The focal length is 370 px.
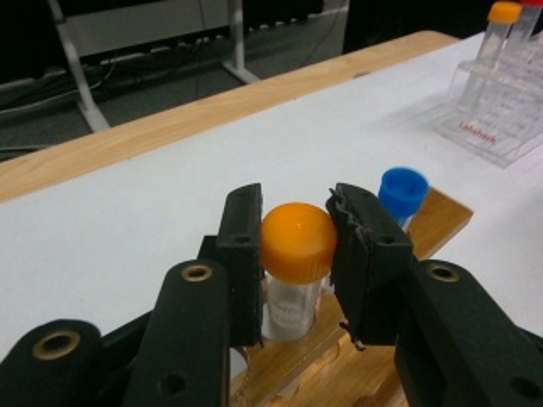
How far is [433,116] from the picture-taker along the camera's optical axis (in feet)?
1.35

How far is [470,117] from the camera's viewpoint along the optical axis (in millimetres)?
354

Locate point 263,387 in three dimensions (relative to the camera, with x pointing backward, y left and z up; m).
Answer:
(-0.115, 0.002, -0.058)

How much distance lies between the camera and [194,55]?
6.804 feet

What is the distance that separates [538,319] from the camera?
9.04 inches

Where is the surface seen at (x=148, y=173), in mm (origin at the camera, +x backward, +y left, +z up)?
(-326, 110, 26)

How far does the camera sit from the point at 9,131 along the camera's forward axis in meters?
1.48

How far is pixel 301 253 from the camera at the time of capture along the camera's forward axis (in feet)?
0.28

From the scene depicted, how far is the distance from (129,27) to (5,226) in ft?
4.89

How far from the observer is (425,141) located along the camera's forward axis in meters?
0.37

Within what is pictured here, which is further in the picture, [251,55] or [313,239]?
[251,55]

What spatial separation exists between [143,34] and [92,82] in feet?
1.31

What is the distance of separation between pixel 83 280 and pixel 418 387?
233 millimetres

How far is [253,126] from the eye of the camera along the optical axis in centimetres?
38.8

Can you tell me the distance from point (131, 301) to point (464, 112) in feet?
1.10

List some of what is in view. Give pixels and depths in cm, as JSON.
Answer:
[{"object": "tube", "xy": [294, 280], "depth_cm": 8.8}]
